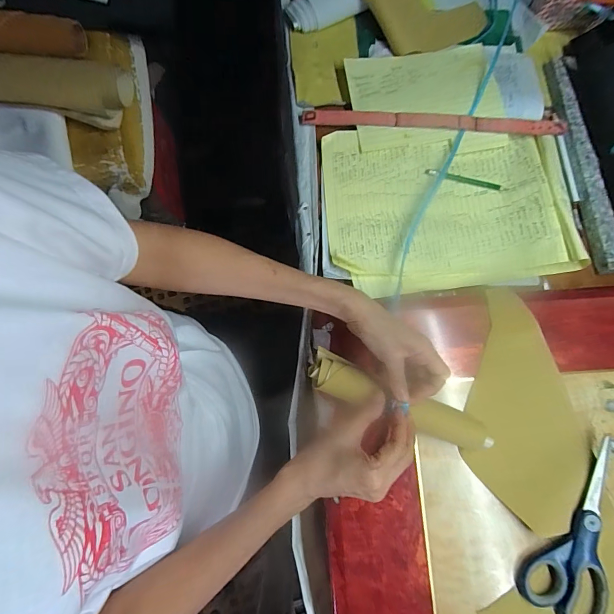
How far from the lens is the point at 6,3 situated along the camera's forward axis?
516 millimetres

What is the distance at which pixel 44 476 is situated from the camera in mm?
197

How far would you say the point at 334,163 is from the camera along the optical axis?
502 mm

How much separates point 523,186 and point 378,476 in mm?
454

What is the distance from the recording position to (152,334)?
0.922 ft

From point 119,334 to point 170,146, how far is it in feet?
3.61

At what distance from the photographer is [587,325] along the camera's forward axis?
0.44 meters

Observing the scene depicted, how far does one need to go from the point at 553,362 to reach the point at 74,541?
19.02 inches

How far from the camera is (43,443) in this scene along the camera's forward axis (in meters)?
0.20

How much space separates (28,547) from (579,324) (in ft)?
1.81

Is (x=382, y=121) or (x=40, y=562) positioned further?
(x=382, y=121)

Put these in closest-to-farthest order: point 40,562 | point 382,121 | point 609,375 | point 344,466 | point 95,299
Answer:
point 40,562
point 95,299
point 344,466
point 609,375
point 382,121

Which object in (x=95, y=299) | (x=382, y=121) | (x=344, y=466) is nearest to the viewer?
(x=95, y=299)

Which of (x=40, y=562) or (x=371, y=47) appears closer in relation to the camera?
(x=40, y=562)

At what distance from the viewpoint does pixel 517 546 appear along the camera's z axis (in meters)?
0.38

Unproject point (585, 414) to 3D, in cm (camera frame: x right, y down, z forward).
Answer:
(32.1, 12.4, 40.9)

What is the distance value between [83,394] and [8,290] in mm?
76

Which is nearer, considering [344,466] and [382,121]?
[344,466]

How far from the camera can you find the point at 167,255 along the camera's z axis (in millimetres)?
331

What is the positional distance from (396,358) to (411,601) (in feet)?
0.85

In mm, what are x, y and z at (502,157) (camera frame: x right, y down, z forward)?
(289, -221, 525)

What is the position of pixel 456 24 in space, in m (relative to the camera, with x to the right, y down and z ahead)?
(0.239, -0.452, 0.567)

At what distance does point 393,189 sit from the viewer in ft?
1.65
